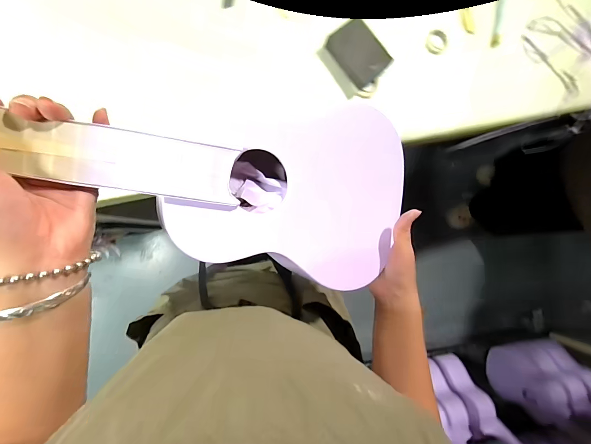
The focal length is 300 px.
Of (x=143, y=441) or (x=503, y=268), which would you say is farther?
(x=503, y=268)

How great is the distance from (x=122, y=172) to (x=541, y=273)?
167.2cm

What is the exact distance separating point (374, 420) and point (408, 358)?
0.605ft

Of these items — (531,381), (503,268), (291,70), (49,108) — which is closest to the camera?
(49,108)

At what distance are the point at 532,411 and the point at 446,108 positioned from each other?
1.136 metres

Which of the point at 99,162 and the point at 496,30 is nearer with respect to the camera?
the point at 99,162

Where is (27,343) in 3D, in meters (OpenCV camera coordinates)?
(-0.175, 0.079, 0.194)

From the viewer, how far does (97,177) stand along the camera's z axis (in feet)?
0.693

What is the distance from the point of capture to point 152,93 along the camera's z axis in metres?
0.445

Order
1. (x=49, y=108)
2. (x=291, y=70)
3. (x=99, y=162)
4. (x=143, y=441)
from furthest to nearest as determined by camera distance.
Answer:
(x=291, y=70)
(x=99, y=162)
(x=49, y=108)
(x=143, y=441)

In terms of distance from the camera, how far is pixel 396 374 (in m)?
0.336

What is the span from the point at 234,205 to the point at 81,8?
16.19 inches

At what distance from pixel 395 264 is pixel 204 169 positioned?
239mm

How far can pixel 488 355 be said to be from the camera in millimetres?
1215

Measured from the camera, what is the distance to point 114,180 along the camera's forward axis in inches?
8.54

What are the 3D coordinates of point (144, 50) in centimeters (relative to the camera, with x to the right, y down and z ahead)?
(-22.5, -25.6, 44.3)

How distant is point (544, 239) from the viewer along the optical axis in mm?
1268

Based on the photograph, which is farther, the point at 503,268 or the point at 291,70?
the point at 503,268

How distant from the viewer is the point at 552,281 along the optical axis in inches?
54.41

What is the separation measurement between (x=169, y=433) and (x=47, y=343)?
0.405 ft

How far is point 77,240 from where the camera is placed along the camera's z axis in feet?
0.648

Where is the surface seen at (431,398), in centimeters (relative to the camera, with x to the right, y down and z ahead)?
(15.3, 19.9, 33.5)

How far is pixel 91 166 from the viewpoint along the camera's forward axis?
0.209 metres
